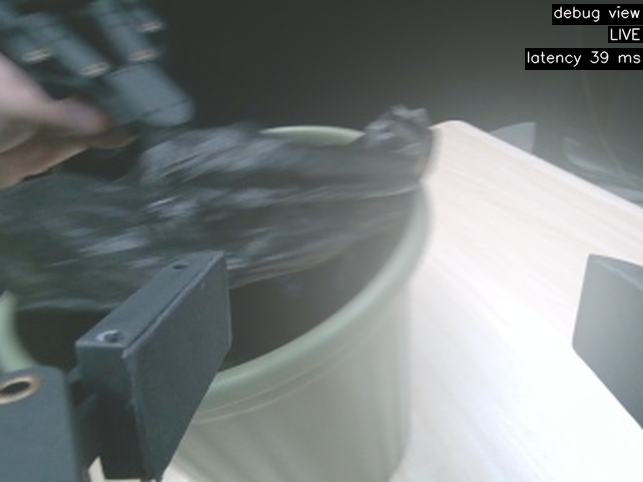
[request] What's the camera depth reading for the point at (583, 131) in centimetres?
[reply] around 151.0 cm
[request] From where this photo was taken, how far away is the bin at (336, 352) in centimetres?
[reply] around 16.8 cm
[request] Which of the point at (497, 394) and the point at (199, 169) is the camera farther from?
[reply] the point at (497, 394)
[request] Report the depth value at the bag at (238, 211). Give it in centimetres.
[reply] around 17.3 cm
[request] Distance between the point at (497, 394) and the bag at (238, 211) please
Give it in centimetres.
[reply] around 26.5 cm
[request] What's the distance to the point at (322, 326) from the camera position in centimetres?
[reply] around 16.6 cm
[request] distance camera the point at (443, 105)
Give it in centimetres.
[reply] around 143.2 cm
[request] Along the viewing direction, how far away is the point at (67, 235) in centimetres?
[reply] around 17.2 cm
